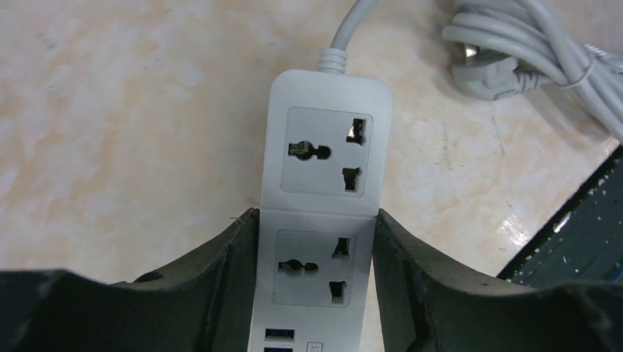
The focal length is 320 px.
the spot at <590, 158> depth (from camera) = 22.4 centimeters
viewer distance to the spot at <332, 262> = 13.4 centimeters
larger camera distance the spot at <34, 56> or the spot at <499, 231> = The spot at <499, 231>
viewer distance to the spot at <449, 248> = 22.0 centimeters
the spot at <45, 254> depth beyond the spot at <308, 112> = 6.6 centimeters
